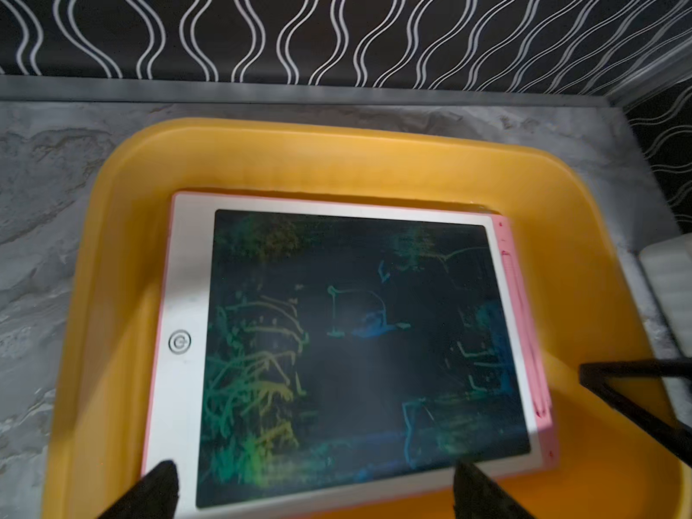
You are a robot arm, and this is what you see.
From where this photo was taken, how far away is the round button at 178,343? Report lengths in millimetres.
172 millimetres
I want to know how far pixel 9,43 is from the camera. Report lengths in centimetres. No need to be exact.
18 centimetres
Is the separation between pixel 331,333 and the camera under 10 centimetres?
no
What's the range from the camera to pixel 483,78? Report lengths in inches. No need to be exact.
14 inches
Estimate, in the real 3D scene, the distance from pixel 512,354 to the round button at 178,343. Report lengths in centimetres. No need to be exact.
27 centimetres
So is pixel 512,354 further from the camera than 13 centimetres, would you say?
yes
